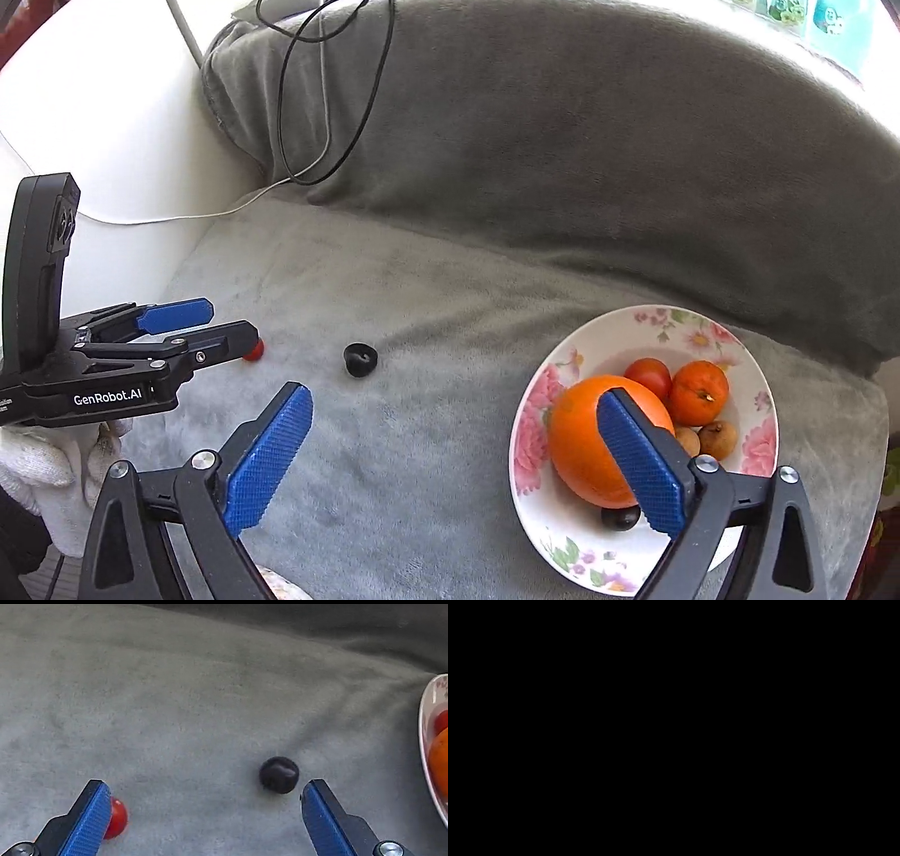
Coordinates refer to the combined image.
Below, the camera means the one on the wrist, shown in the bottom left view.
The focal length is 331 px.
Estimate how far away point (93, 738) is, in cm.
19.3
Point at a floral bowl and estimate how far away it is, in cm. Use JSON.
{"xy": [429, 712], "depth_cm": 25.2}
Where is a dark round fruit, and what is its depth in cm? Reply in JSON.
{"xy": [279, 774], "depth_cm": 19.6}
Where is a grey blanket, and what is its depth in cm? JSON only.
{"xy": [160, 690], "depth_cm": 22.0}
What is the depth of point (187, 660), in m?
0.235
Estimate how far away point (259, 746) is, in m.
0.218
